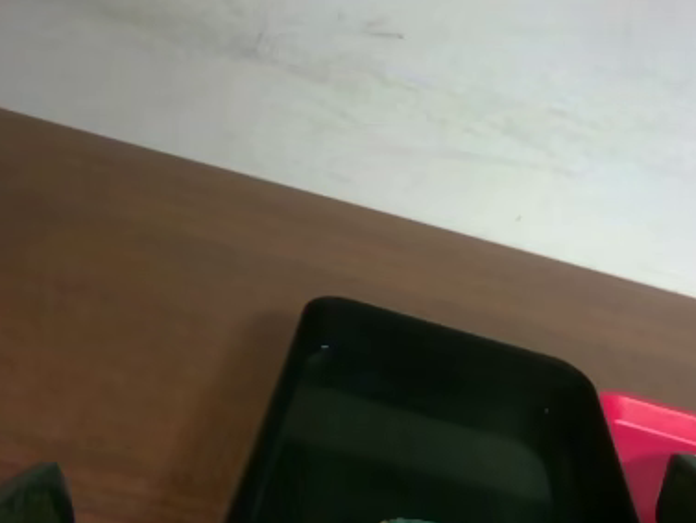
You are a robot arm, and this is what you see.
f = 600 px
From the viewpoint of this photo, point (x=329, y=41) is 0.551 metres away.
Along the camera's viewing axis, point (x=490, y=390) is 0.388 metres out.
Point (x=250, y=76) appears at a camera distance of 0.572 metres.
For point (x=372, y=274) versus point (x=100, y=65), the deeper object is point (x=100, y=65).
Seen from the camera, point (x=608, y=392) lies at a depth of 0.439 metres.
